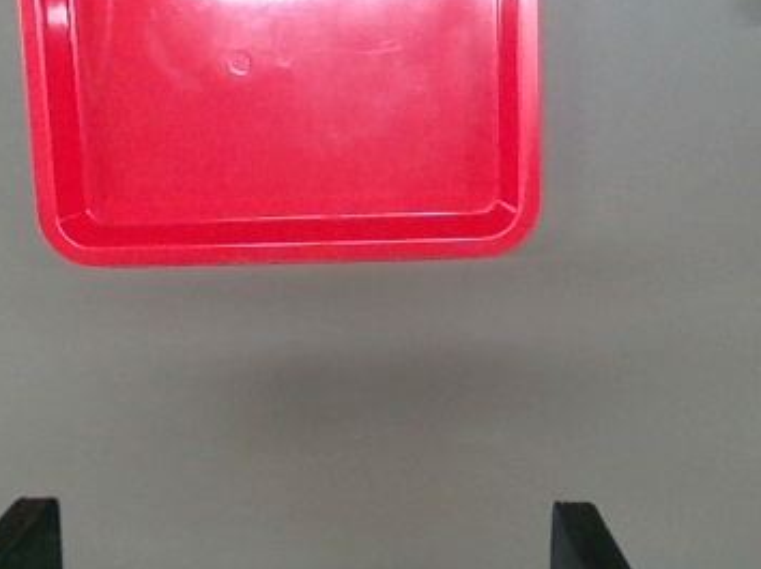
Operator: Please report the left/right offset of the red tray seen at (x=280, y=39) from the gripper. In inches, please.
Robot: left 1.8
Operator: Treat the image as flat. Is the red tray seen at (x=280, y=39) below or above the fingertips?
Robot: above
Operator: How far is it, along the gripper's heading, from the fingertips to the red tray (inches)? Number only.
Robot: 16.1
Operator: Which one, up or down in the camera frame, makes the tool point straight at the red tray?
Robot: up
